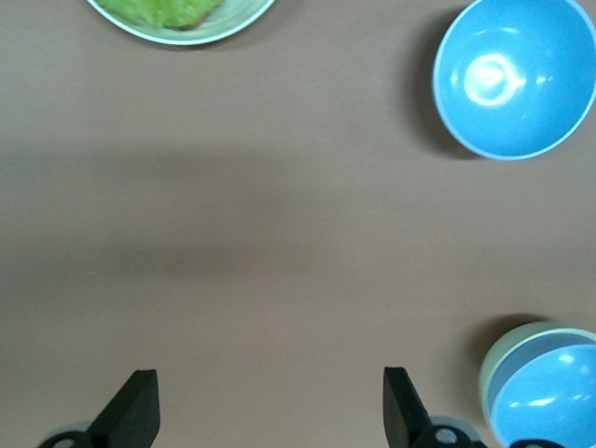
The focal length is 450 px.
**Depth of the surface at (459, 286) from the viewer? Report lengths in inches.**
About 18 in from the camera.

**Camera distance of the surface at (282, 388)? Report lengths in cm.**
Roughly 48 cm.

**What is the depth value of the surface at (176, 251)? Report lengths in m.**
Around 0.44 m.

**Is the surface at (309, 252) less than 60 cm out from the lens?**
Yep

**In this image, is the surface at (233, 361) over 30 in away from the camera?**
Nope

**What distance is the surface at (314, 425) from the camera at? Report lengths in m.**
Looks like 0.49 m.

